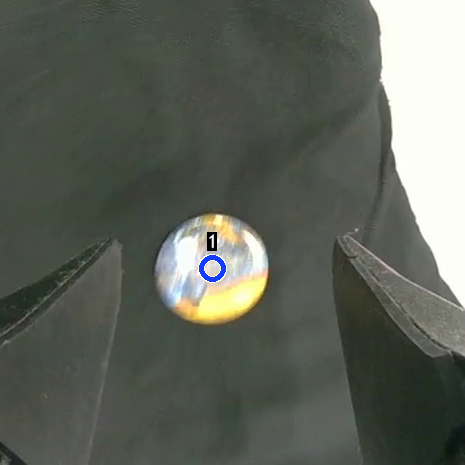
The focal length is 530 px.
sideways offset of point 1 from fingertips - 0.008 m left
